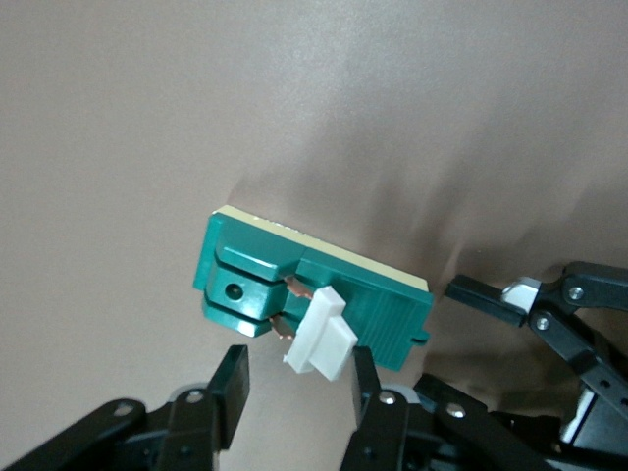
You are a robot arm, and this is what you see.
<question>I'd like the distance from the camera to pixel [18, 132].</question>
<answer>21.8 cm</answer>
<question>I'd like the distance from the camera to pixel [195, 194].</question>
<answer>21.2 cm</answer>
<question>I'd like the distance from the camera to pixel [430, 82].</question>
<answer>17.9 cm</answer>
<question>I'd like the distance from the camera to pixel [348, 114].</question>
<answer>18.8 cm</answer>
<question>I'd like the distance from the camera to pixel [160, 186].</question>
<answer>21.4 cm</answer>
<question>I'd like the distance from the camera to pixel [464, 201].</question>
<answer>19.1 cm</answer>
